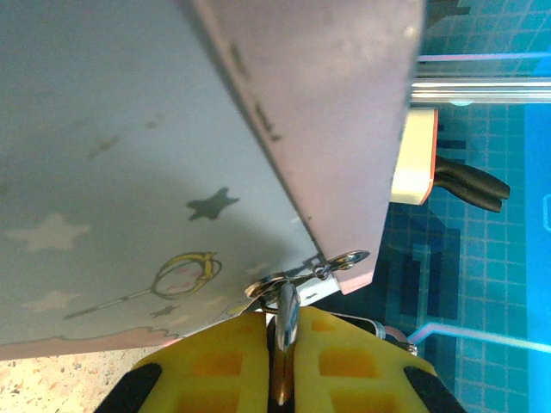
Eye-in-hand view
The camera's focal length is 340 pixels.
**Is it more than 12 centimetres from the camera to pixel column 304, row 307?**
no

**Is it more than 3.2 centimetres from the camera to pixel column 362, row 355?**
yes

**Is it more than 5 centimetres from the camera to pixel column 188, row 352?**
yes

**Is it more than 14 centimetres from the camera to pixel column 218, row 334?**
no

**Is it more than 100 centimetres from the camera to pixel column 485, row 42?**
no

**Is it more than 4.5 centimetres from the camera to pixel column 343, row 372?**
yes

